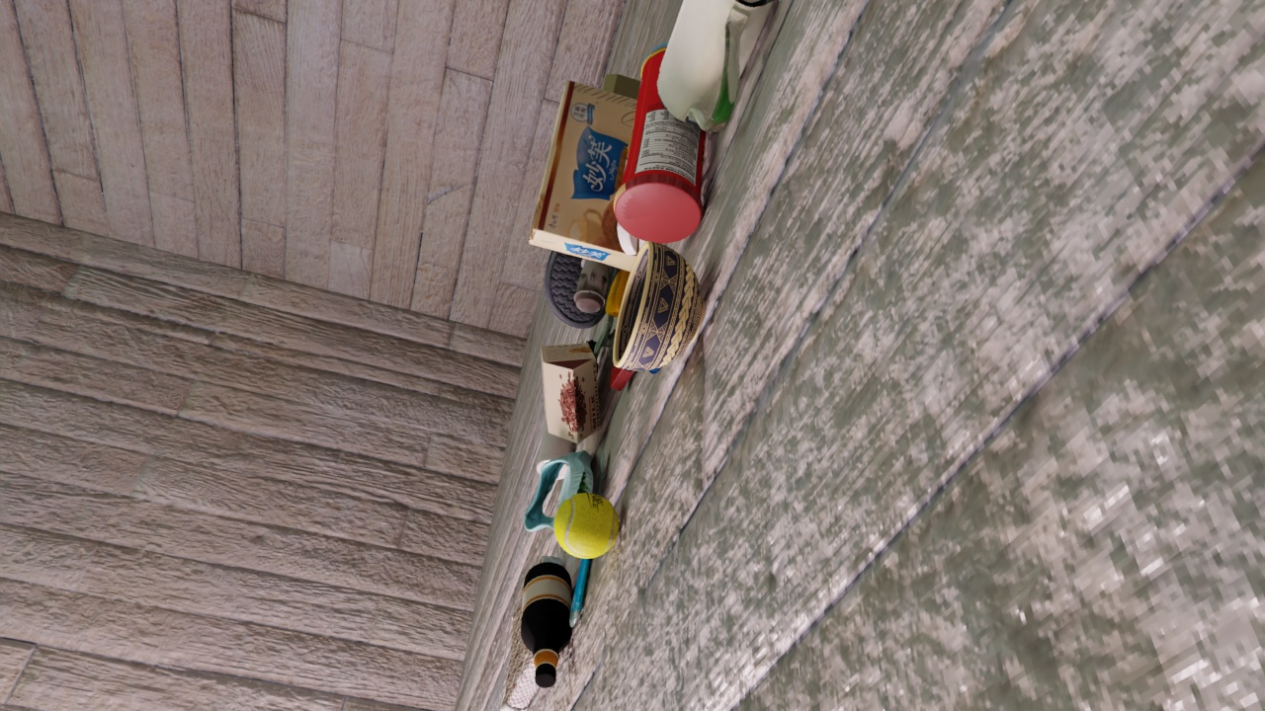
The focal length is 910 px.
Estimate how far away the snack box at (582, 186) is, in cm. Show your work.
Opposite edges: (617, 93), (579, 258)
True size across the line of sight: about 21.0 cm
Size in pixels = sqrt((617 - 579)^2 + (258 - 93)^2) = 169 px
Distance = focal length * true size / size in pixels = 910 * 21.0 / 169 = 113.1 cm
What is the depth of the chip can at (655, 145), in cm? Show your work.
Opposite edges: (664, 47), (626, 232)
True size across the line of sight: about 19.5 cm
Size in pixels = sqrt((664 - 626)^2 + (232 - 47)^2) = 189 px
Distance = focal length * true size / size in pixels = 910 * 19.5 / 189 = 93.9 cm
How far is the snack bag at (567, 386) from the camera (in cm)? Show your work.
Opposite edges: (568, 344), (575, 443)
True size across the line of sight: about 13.5 cm
Size in pixels = sqrt((575 - 568)^2 + (443 - 344)^2) = 99 px
Distance = focal length * true size / size in pixels = 910 * 13.5 / 99 = 124.1 cm
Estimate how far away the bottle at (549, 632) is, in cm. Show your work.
Opposite edges: (547, 561), (545, 687)
True size across the line of sight: about 14.5 cm
Size in pixels = sqrt((547 - 545)^2 + (687 - 561)^2) = 126 px
Distance = focal length * true size / size in pixels = 910 * 14.5 / 126 = 104.7 cm
